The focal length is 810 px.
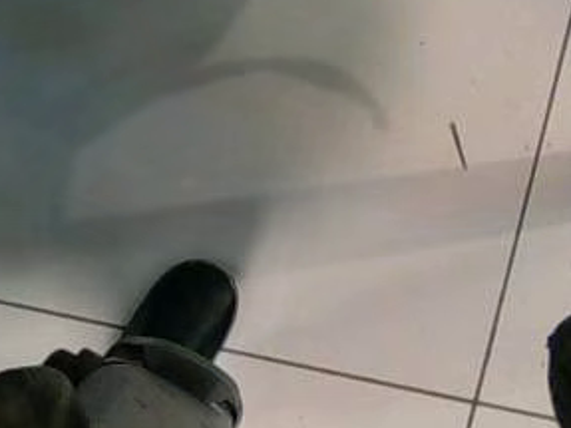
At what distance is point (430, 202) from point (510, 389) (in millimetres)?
152

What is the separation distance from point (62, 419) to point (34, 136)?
507 millimetres

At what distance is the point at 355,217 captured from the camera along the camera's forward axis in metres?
0.59

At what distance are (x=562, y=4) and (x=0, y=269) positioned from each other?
0.45 m

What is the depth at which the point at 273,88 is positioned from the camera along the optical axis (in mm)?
581

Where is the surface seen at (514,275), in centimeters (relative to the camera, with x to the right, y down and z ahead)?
(16.7, 4.6, 59.7)

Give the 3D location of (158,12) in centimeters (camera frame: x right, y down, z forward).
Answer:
(-9.0, -14.0, 57.5)

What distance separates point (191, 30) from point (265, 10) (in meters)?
0.05

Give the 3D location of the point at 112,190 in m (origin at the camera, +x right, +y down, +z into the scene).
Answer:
(-0.124, -0.016, 0.574)

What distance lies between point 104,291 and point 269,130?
0.17m

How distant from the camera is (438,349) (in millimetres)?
593

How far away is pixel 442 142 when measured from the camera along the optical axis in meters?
0.59

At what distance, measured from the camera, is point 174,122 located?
1.892ft

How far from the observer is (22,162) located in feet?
1.87

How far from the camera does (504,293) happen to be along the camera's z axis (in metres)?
0.60

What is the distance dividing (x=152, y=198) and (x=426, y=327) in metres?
0.22

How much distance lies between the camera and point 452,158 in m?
0.59

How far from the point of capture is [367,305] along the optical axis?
0.59 meters
